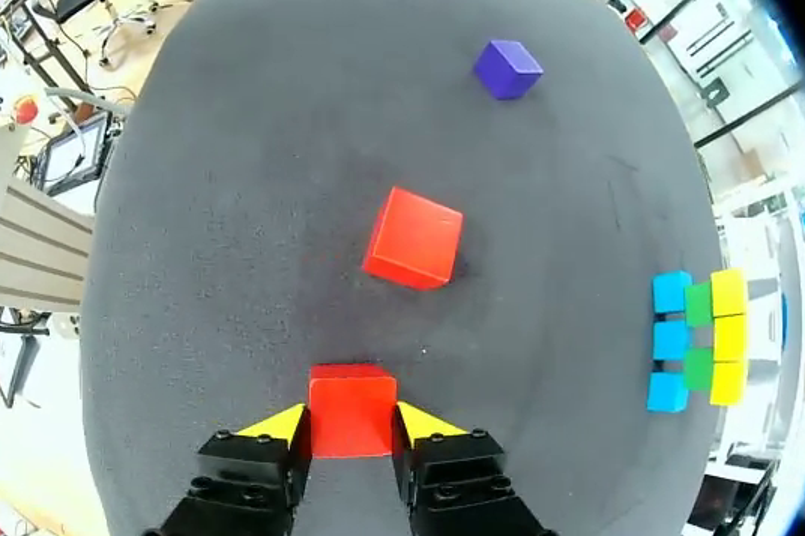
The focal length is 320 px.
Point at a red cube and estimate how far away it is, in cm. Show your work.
Location: (415, 239)
Opposite edges: (374, 227), (455, 254)
Size in the image = sqrt((455 - 374)^2 + (254 - 227)^2) = 85 px
Real size: about 3.1 cm
Depth = focal length * real size / size in the image = 320 * 3.1 / 85 = 11.7 cm
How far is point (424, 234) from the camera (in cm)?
11.2
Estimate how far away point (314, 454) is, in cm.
9.8
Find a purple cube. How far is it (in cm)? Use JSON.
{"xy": [508, 69], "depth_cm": 14.1}
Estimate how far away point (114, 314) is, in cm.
11.9
